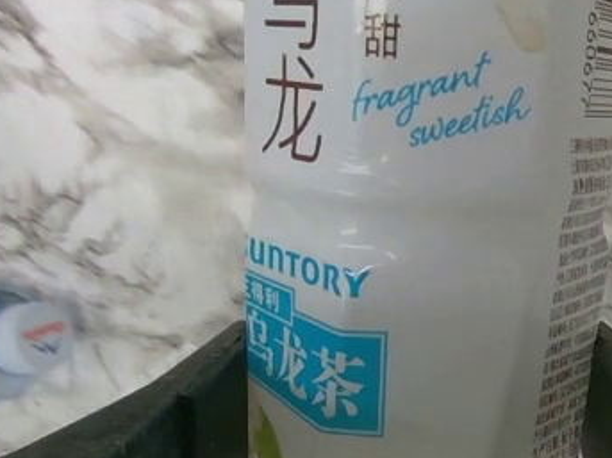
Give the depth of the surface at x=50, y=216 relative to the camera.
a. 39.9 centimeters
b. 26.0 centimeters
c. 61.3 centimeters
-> a
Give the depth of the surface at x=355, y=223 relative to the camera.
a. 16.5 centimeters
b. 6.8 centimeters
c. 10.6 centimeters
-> c
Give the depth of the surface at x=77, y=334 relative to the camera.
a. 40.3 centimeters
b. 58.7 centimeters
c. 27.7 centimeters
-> a
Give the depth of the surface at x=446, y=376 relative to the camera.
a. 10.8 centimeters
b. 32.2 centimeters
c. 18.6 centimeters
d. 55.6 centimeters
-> a
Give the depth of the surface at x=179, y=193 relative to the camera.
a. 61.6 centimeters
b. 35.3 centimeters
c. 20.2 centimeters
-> b
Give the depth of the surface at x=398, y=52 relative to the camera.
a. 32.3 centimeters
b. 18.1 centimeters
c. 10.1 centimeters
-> c
